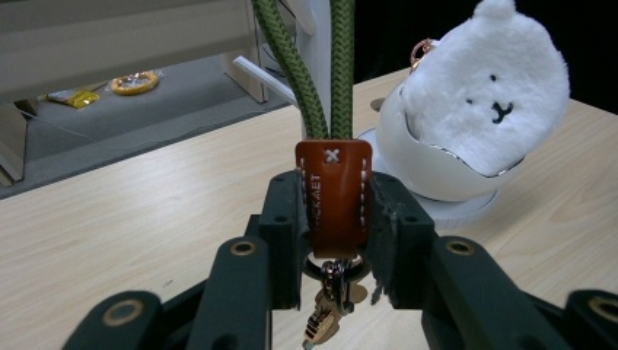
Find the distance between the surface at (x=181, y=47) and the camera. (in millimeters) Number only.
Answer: 1417
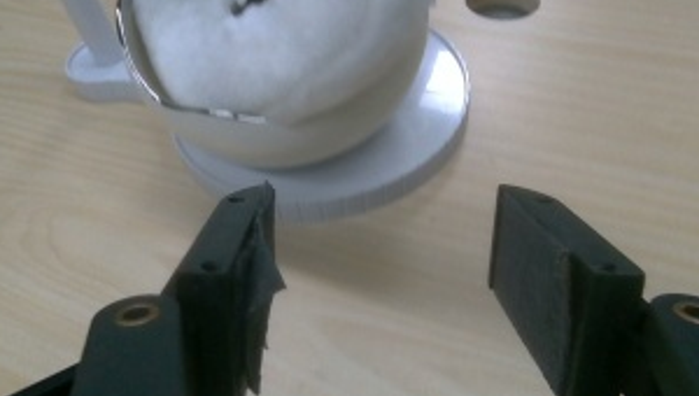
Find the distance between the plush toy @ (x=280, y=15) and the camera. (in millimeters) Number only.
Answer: 165
